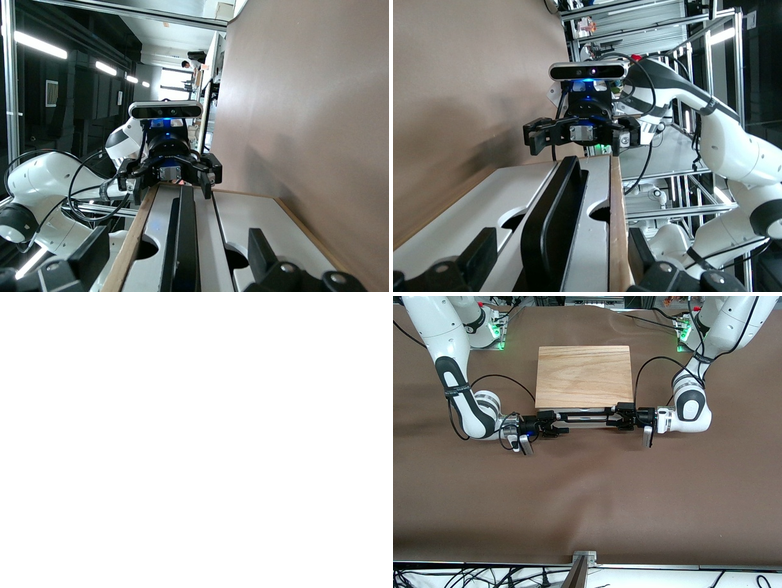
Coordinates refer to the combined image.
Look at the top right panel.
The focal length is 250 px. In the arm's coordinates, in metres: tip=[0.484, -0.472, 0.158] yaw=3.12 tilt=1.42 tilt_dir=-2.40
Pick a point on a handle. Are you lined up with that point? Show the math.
Handle: pixel (558, 222)
Where the gripper would land, going straight down: (548, 235)
Gap right in the image ≈ 0.020 m
Gap up in the image ≈ 0.015 m
Image right, in the arm's axes = (cos(yaw), sin(yaw)) = (cos(3.12), sin(3.12)) = (-1.000, 0.022)
Image up, in the arm's axes = (-sin(yaw), cos(yaw)) = (-0.022, -1.000)
Move = gap right · image right + gap up · image up = 0.020 · (-1.000, 0.022) + 0.015 · (-0.022, -1.000) = (-0.020, -0.015) m
New position = tip + move = (0.484, -0.472) + (-0.020, -0.015) = (0.464, -0.487) m
Length of the move = √((-0.020)² + (-0.015)²) = 0.025 m
Lined up (within 0.02 m)? 0.025 ≥ 0.02, so no
